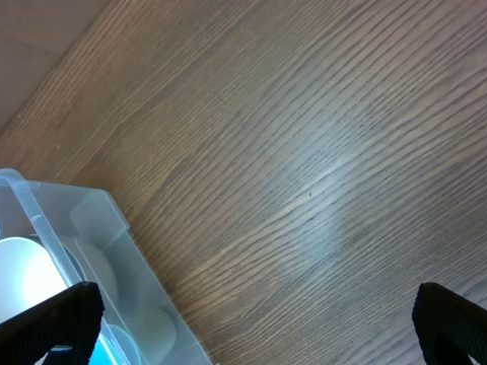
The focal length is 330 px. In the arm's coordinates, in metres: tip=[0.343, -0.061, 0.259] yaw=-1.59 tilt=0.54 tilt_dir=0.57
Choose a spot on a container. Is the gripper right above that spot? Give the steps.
Container: at (67, 216)
Where the gripper would land: (334, 218)
Offset right in the picture ≈ -0.289 m
Offset up in the picture ≈ -0.003 m
Picture right, in the arm's axes = (cos(yaw), sin(yaw)) = (cos(-1.59), sin(-1.59)) = (-0.019, -1.000)
Picture up, in the arm's axes = (-sin(yaw), cos(yaw)) = (1.000, -0.019)
Move = offset right * picture right + offset up * picture up = -0.289 * (-0.019, -1.000) + (-0.003) * (1.000, -0.019) = (0.002, 0.289) m
Goal = tip + move = (0.343, -0.061) + (0.002, 0.289) = (0.345, 0.228) m
Distance to move = sqrt(0.002^2 + 0.289^2) = 0.289 m
Lined up (within 0.02 m)? 0.289 >= 0.02, so no
